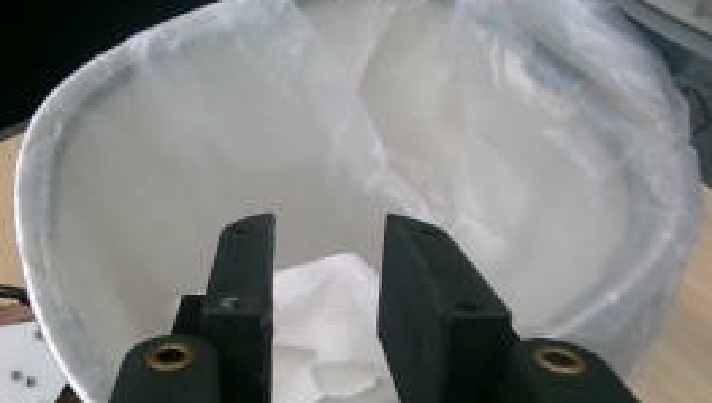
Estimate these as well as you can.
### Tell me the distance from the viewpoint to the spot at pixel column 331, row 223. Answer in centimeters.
The spot at pixel column 331, row 223 sits about 30 centimeters away.

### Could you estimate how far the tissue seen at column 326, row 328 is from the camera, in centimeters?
About 28 centimeters.

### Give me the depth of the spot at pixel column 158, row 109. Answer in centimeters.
Close to 24 centimeters.

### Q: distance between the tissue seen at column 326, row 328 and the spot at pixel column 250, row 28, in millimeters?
Around 140 millimeters.

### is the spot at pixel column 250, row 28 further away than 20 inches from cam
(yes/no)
No.

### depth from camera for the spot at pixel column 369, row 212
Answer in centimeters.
29 centimeters from the camera.

